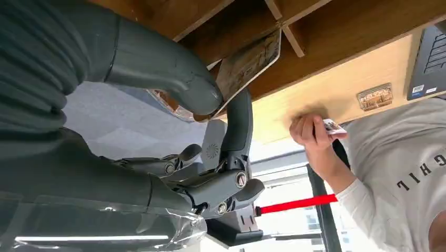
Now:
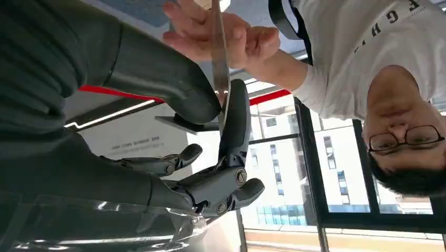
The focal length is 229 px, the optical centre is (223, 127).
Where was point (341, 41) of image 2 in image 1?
[390, 175]
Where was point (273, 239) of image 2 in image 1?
out of view
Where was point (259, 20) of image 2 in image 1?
hidden
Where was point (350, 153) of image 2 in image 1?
out of view
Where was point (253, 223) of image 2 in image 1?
out of view
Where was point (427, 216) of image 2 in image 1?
out of view
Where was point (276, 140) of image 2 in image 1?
[295, 237]
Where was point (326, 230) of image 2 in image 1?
out of view
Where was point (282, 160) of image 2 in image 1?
out of view
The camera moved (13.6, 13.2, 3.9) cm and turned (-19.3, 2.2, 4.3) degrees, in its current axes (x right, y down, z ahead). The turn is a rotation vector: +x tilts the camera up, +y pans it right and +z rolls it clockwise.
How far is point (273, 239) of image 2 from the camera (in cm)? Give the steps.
Match in image 1: out of view, so can't triangulate
Estimated depth ≈ 374.2 cm
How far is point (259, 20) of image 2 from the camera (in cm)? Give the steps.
Match in image 1: hidden, so can't triangulate
Estimated depth ≈ 212.5 cm
